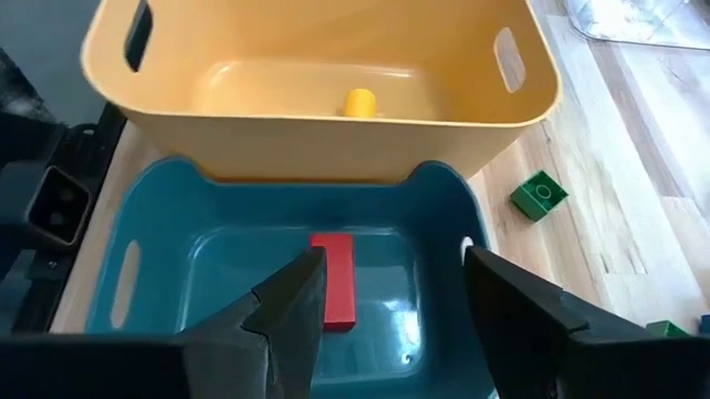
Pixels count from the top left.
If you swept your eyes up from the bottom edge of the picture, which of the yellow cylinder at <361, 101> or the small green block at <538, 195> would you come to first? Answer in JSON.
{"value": "the small green block"}
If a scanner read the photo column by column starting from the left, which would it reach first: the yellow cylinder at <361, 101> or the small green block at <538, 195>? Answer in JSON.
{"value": "the yellow cylinder"}
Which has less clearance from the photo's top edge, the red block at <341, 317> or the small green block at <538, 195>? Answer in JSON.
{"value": "the small green block"}
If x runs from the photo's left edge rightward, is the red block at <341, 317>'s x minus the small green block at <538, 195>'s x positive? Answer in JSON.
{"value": "no"}
